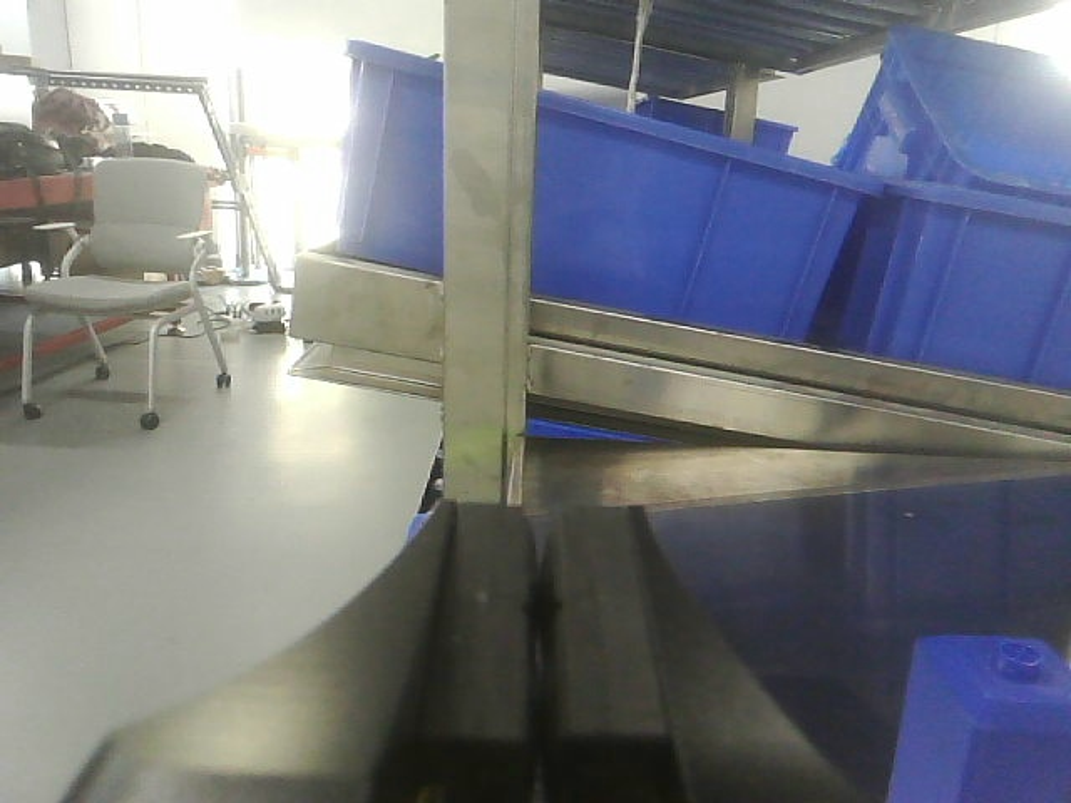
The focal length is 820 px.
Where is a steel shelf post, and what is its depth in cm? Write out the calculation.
Position in the image: (491, 251)
Edges: (446, 251), (530, 251)
Size in pixels = 530 − 446 = 84 px
True size ≈ 6.1 cm
Distance = focal length × true size ÷ size in pixels = 820 × 6.1 ÷ 84 = 59.5 cm
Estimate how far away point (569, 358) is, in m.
0.62
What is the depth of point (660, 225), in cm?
72.3
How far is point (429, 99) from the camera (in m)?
0.66
